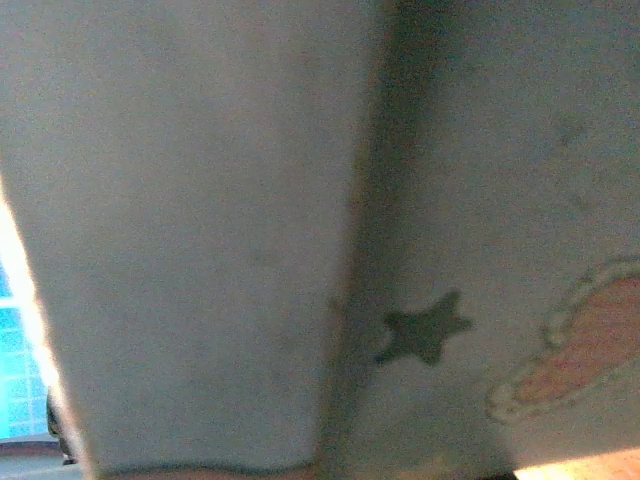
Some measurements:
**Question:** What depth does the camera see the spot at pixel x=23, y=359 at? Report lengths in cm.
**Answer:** Looks like 59.7 centimetres.

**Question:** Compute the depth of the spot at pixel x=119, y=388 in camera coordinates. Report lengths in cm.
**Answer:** Close to 3.7 centimetres.

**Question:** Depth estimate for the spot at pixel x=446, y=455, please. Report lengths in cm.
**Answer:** The depth is 4.9 centimetres.

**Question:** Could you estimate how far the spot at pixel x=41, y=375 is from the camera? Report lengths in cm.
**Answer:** Maybe 60.5 centimetres.

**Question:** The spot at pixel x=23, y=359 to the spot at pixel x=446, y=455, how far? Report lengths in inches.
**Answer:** 29.2 inches or so.

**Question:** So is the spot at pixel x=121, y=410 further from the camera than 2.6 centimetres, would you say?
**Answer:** yes

